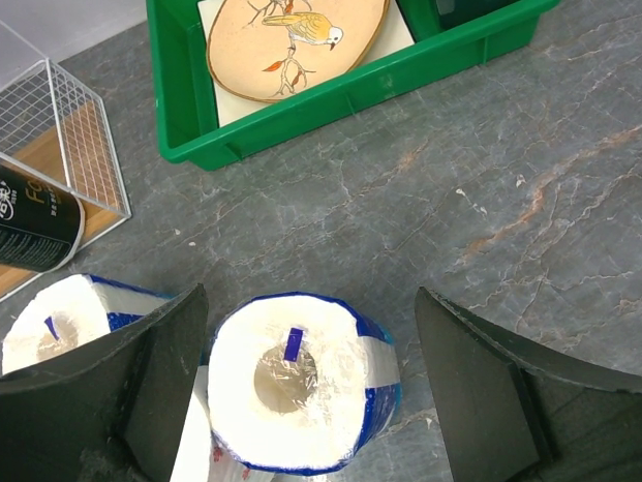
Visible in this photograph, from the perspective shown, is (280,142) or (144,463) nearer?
(144,463)

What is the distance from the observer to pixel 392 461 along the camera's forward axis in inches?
11.95

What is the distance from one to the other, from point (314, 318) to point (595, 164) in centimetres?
25.8

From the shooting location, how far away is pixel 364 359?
0.738 feet

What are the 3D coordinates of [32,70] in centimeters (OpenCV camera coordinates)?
(-43.4, -25.6, 59.4)

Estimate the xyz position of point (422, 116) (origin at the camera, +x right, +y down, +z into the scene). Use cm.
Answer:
(9.5, -11.7, 37.8)

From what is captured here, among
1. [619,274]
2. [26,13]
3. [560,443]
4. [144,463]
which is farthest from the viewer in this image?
[26,13]

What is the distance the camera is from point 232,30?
0.446m

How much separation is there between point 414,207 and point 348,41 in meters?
0.181

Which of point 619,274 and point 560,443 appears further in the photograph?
point 619,274

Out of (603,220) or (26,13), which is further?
(26,13)

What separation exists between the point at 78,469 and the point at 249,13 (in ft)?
1.594

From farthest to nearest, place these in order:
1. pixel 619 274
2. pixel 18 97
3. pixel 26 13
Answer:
pixel 18 97
pixel 26 13
pixel 619 274

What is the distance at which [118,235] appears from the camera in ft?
1.487

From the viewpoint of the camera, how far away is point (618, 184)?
31.0 centimetres

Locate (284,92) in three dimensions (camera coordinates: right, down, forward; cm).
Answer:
(-3.6, -14.8, 40.1)

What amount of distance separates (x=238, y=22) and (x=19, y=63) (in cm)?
38.9

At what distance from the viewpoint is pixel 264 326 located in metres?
0.247

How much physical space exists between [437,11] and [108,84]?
43.1 centimetres

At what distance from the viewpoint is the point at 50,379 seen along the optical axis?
70mm

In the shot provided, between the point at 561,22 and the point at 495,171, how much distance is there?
0.510 ft

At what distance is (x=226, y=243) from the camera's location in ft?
1.328

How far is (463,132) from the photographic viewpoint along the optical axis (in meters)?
0.361
